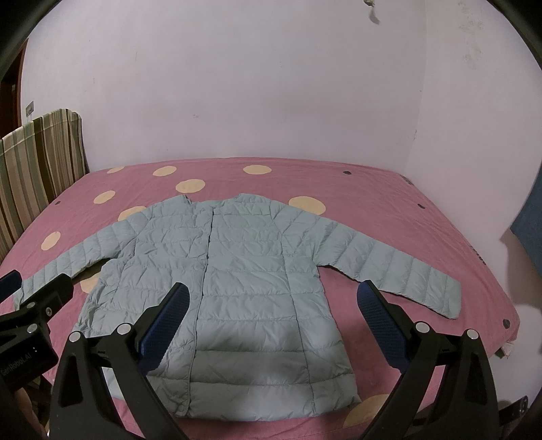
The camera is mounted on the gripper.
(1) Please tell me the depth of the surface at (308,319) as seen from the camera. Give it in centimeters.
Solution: About 29 cm.
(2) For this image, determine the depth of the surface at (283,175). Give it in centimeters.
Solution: Roughly 77 cm.
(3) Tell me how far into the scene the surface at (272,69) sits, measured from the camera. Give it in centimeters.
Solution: The depth is 68 cm.
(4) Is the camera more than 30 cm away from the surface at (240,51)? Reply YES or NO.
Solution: YES
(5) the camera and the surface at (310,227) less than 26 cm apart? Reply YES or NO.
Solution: NO
